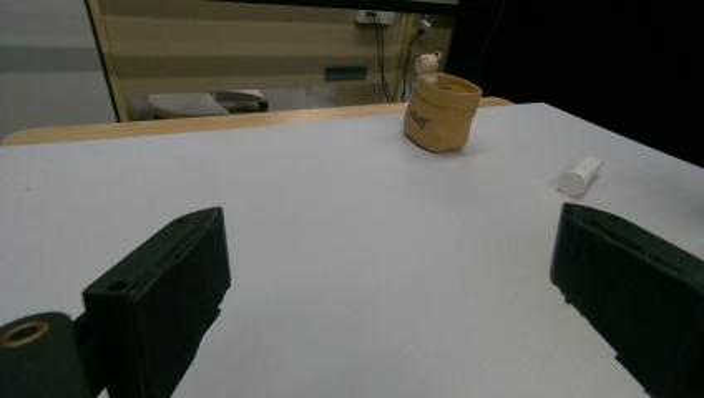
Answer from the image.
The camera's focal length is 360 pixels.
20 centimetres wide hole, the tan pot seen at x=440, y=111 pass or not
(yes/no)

yes

